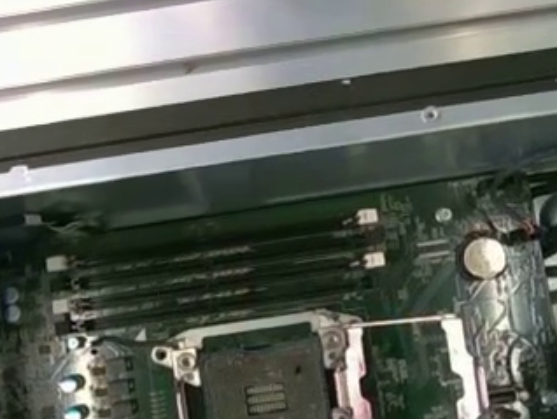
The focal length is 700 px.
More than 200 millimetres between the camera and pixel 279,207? Yes
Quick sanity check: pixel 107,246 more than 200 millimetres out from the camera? Yes
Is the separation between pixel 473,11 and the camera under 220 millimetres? No
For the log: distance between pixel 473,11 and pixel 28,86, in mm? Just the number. 242
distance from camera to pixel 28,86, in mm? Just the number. 373
